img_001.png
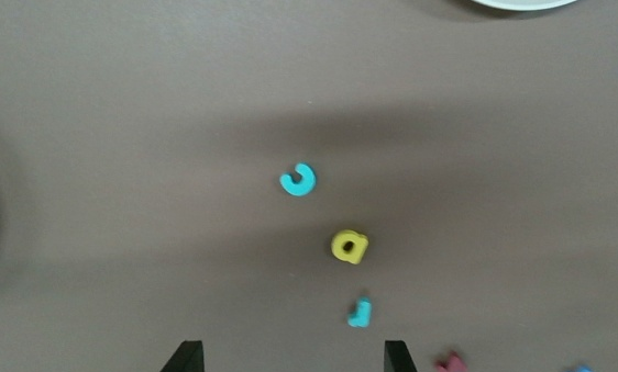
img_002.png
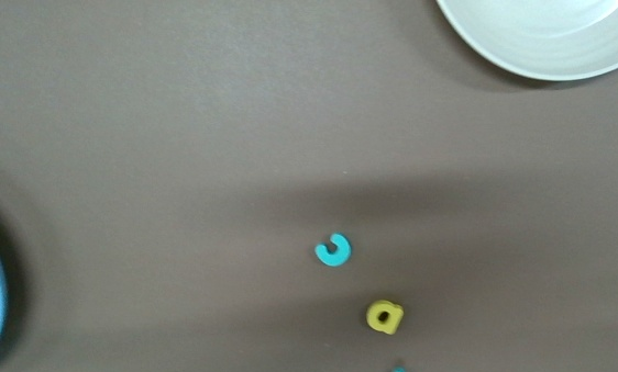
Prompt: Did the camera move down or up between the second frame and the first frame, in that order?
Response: Down.

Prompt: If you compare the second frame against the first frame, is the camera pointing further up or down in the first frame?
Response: Down.

